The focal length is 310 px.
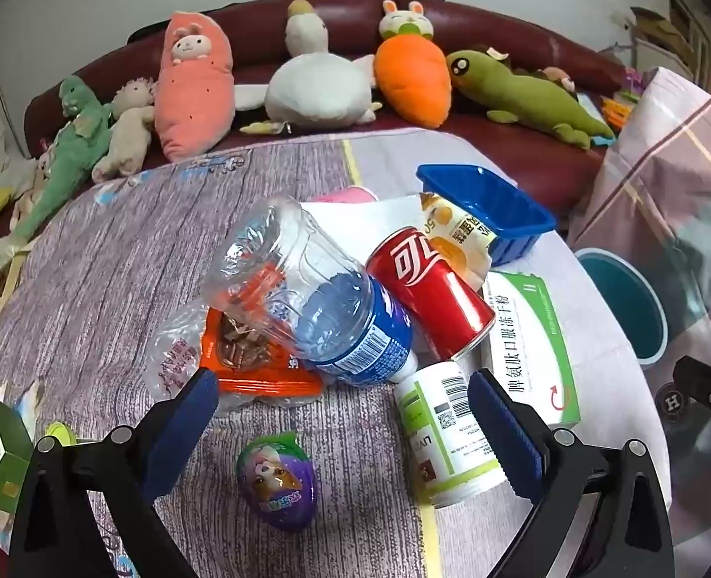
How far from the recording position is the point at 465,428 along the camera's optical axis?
15.5 centimetres

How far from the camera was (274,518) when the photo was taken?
0.486 ft

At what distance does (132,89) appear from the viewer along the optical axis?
625 millimetres

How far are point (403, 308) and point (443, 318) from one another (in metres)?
0.028

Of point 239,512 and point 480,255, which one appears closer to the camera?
point 239,512

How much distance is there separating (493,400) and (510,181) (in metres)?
0.474

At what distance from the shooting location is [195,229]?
359mm

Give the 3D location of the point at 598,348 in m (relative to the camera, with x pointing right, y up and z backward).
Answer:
(0.246, -0.059, -0.234)

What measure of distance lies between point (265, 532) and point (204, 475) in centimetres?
6.1

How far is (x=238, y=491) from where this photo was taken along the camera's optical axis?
16.7cm

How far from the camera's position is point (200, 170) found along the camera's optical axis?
0.458m

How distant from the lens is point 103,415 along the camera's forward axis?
0.185 m

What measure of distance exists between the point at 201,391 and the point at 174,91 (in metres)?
0.899

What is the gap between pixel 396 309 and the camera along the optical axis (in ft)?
0.586

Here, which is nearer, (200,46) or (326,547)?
(326,547)

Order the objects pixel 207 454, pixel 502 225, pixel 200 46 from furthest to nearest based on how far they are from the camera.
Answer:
pixel 200 46 > pixel 502 225 > pixel 207 454

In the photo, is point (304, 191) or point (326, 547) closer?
point (326, 547)

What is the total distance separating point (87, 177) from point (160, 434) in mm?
993

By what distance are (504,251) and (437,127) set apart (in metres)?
0.674

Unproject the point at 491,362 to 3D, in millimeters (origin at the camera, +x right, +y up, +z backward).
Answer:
(98, -52, -200)

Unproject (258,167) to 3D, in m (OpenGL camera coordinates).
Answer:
(-0.156, 0.198, -0.456)

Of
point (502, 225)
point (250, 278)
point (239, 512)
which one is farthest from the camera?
point (502, 225)

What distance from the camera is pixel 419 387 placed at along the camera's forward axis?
0.179 metres
